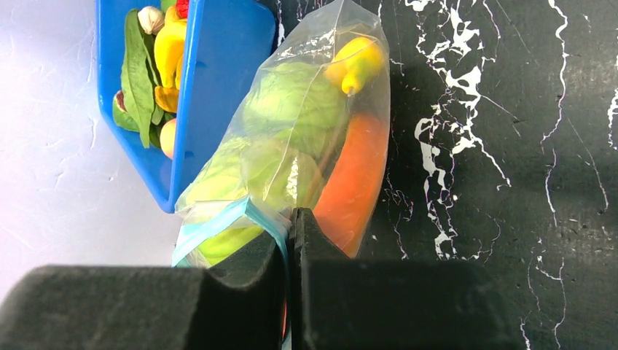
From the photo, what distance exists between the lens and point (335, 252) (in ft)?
0.308

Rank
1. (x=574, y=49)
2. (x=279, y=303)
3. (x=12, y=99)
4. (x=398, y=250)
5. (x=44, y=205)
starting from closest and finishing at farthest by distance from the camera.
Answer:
(x=279, y=303), (x=574, y=49), (x=398, y=250), (x=12, y=99), (x=44, y=205)

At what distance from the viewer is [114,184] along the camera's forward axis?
65.3cm

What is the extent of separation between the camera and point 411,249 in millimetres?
305

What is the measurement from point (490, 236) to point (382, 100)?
0.483ft

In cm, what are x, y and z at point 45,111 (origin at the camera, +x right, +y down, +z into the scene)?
(-48.3, -12.1, 57.2)

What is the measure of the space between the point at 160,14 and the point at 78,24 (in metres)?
0.202

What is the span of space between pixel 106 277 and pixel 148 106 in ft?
1.777

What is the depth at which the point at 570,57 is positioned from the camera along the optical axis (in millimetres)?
204

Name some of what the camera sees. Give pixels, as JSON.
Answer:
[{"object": "thin teal-blue zipper", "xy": [219, 217]}]

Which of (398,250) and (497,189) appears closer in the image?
(497,189)

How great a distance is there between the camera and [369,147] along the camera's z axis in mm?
180

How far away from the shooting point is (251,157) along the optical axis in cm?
16.0

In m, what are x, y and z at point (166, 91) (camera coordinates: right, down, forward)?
(-0.223, -0.135, 0.490)

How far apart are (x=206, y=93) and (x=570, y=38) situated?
0.327 m

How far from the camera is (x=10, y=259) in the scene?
0.550 m

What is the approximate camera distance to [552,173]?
0.714ft

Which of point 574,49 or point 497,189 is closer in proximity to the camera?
point 574,49
